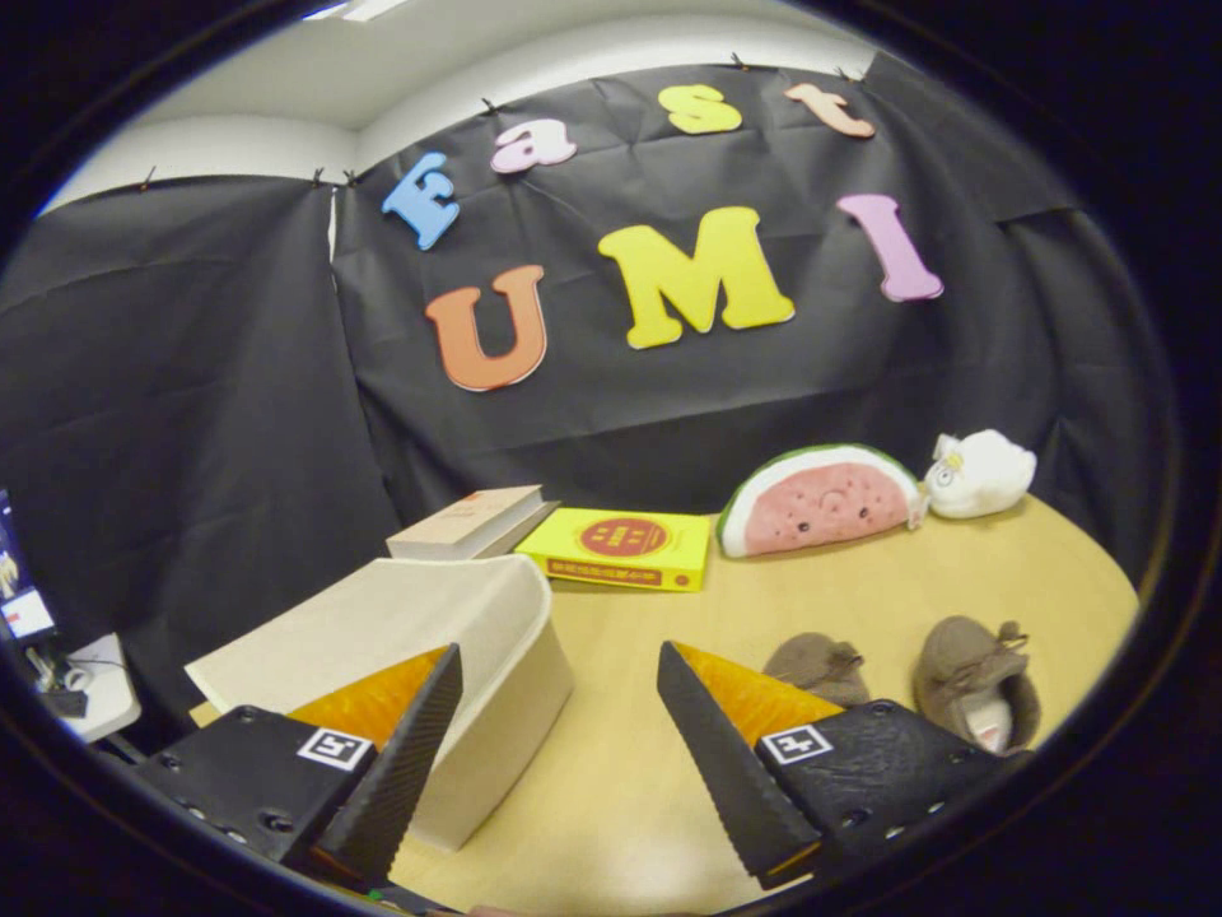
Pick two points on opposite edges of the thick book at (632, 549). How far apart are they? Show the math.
Actual span ≈ 25.9 cm
Opposite edges: (522, 542), (707, 554)
Span in pixels = √((707 − 522)² + (554 − 542)²) = 185 px
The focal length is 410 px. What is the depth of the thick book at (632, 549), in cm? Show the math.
Distance = focal length × actual span / span in pixels = 410 × 25.9 / 185 = 57.4 cm
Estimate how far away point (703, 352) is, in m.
0.78
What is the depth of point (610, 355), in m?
0.85
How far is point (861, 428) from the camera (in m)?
0.69
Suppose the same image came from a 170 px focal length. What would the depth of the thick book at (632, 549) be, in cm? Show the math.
Distance = focal length × actual span / span in pixels = 170 × 25.9 / 185 = 23.8 cm
